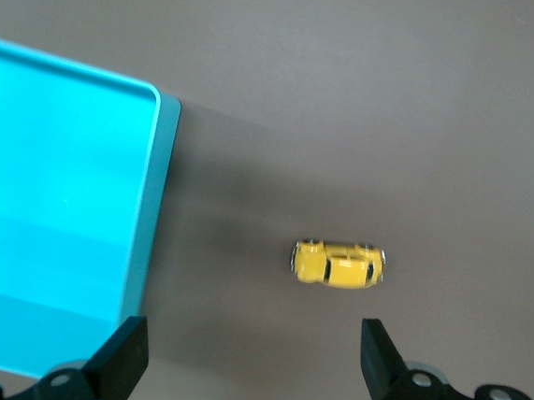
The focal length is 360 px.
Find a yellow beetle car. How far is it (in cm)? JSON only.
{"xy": [337, 264], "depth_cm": 41.4}
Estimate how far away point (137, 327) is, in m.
0.14
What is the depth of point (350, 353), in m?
0.48
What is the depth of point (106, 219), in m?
0.44
